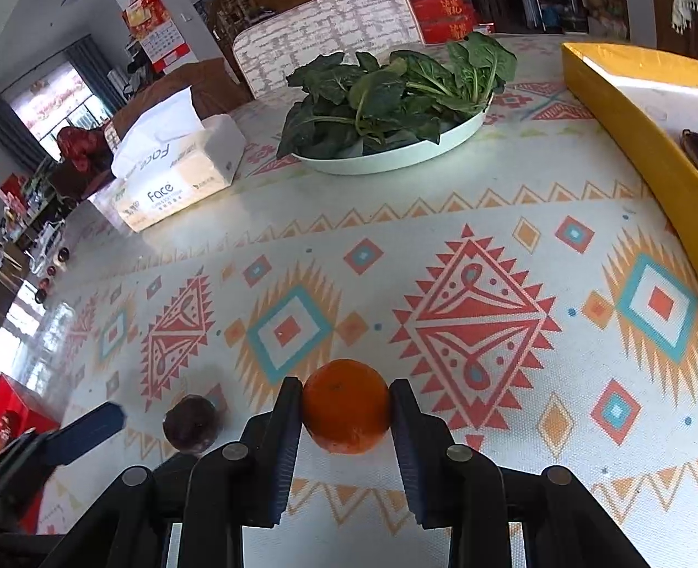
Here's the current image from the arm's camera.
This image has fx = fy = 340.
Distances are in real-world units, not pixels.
**Question:** What distance is there between pixel (248, 130) and pixel (254, 445)? Answer in a sentence.
**Answer:** Pixel (248, 130) and pixel (254, 445) are 16.4 inches apart.

**Question:** closest to cam between pixel (320, 142) and pixel (248, 130)? Answer in a sentence.
**Answer:** Pixel (320, 142) and pixel (248, 130) differ in depth, and the closer of them is pixel (320, 142).

**Question:** In this picture, how far from the camera is pixel (254, 445)? Answer in a sentence.
**Answer:** Pixel (254, 445) has a depth from the camera of 3.1 inches.

**Question:** What's the depth to pixel (351, 78)? Answer in a sentence.
**Answer:** From the look of it, pixel (351, 78) is 8.4 inches from the camera.

**Question:** Estimate how far from the lens pixel (294, 101) is. Answer in a sentence.
**Answer:** Measured from the camera, pixel (294, 101) is 16.0 inches away.

**Question:** How do pixel (352, 184) and pixel (123, 531) compare, which is closer to the camera? Answer in a sentence.
**Answer:** Of pixel (352, 184) and pixel (123, 531), the one in front from the camera's view is pixel (123, 531).

**Question:** How far are pixel (352, 184) and pixel (294, 101) from each other? Answer in a sentence.
**Answer:** Pixel (352, 184) and pixel (294, 101) are 10.4 inches apart.

